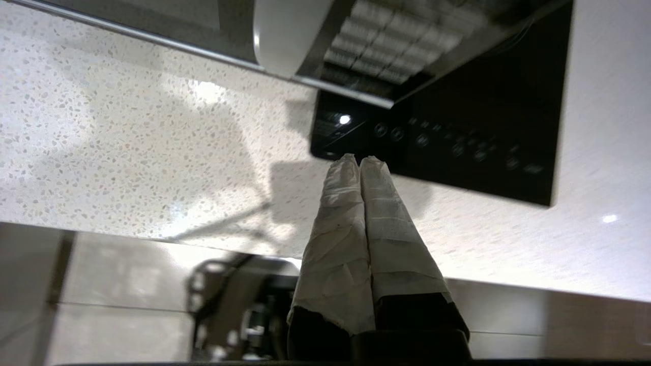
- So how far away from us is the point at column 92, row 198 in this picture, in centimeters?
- 28.3 cm
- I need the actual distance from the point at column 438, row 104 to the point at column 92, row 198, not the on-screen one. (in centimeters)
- 35.6 cm
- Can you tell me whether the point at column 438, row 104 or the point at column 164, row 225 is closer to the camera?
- the point at column 164, row 225
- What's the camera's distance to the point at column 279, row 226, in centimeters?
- 32.3 cm
